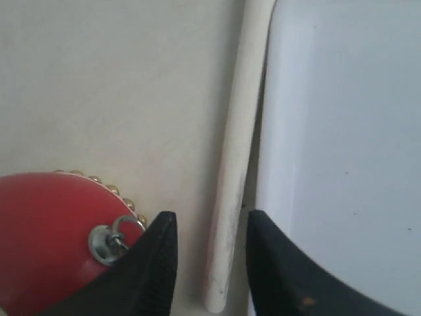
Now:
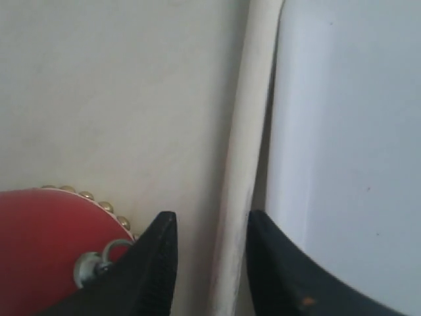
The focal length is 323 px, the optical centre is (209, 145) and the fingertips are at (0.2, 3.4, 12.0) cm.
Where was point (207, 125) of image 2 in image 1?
[205, 118]
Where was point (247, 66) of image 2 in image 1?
[241, 64]
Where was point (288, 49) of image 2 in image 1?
[277, 49]
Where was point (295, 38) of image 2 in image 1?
[283, 39]
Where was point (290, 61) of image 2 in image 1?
[279, 61]
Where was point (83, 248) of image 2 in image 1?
[95, 223]
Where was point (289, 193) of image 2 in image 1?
[277, 184]
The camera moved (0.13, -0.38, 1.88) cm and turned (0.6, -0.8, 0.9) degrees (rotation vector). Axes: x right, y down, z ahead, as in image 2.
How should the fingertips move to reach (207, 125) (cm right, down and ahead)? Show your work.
In image 1: (205, 118)
Lens distortion: small
With the camera's turn undone = (205, 118) rotated by (-0.6, 0.8, -0.9) degrees = (209, 121)
Parallax in y = 121 − 125 = -4 px, too small to triangulate
Estimated depth ≈ 15.4 cm
Right of the camera = (x − centre x) × depth ÷ focal length = (207 − 209) × 15.4 ÷ 323 = -0.1 cm
Down from the camera = (y − centre y) × depth ÷ focal length = (125 − 145) × 15.4 ÷ 323 = -1.0 cm
Offset = (right, down, depth) − fingertips = (-0.1, -1.0, 15.4) − (0.2, 3.4, 12.0) = (-0.3, -4.4, 3.4) cm
Between the fingers? no
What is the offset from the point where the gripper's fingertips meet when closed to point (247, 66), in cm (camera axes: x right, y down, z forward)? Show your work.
In image 1: (241, 64)
Lens distortion: small
With the camera's turn undone = (241, 64) rotated by (-0.6, 0.8, -0.9) degrees = (244, 67)
Parallax in x = 244 − 247 = -3 px, too small to triangulate
Estimated depth ≈ 13.6 cm
Right of the camera = (x − centre x) × depth ÷ focal length = (247 − 209) × 13.6 ÷ 323 = 1.6 cm
Down from the camera = (y − centre y) × depth ÷ focal length = (66 − 145) × 13.6 ÷ 323 = -3.3 cm
Offset = (right, down, depth) − fingertips = (1.6, -3.3, 13.6) − (0.2, 3.4, 12.0) = (1.4, -6.7, 1.6) cm
Between the fingers? no
